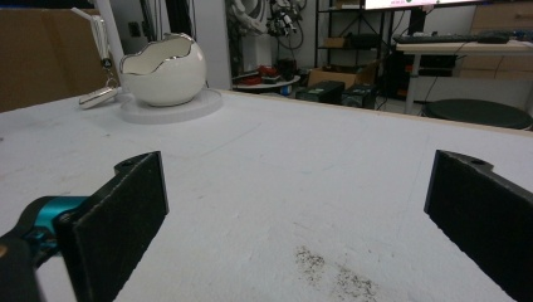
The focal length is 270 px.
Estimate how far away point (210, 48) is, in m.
2.208
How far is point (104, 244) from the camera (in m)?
0.063
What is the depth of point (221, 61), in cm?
229.4
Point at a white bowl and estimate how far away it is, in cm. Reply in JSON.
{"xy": [164, 72], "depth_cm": 38.8}
